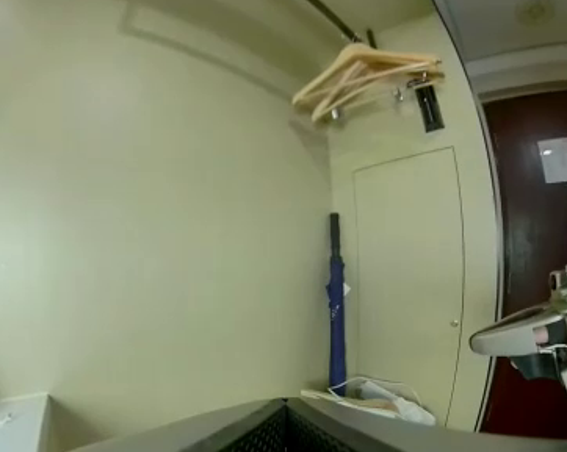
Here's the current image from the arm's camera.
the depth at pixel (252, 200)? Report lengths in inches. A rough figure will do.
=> It's 26in away.
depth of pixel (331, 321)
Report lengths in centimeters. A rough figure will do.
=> It's roughly 78cm from the lens.
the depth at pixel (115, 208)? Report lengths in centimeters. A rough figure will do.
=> Maybe 42cm.
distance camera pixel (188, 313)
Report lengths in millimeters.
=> About 478mm from the camera.
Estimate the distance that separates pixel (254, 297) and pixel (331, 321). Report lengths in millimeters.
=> Straight line: 333mm.
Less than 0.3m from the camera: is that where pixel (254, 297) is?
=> No
